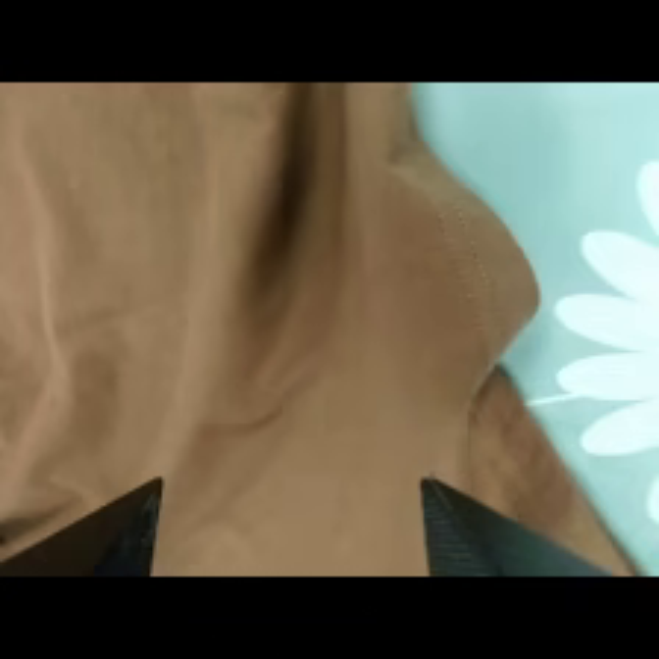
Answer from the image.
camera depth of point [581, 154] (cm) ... 20.4
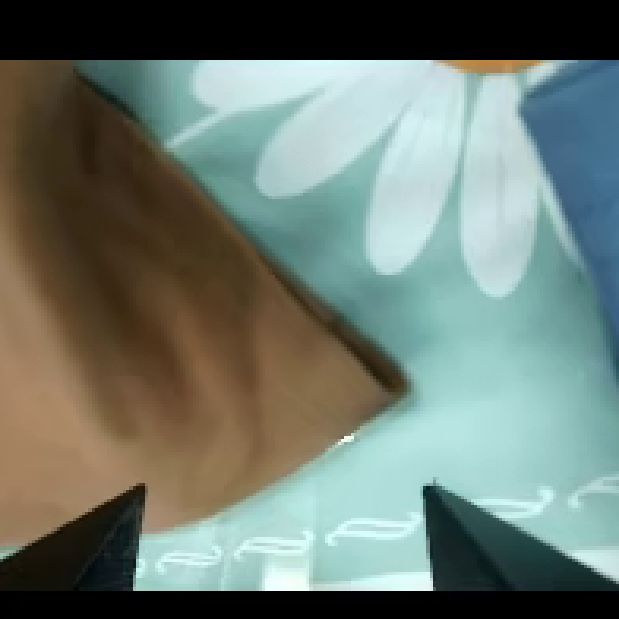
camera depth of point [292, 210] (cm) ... 17.7
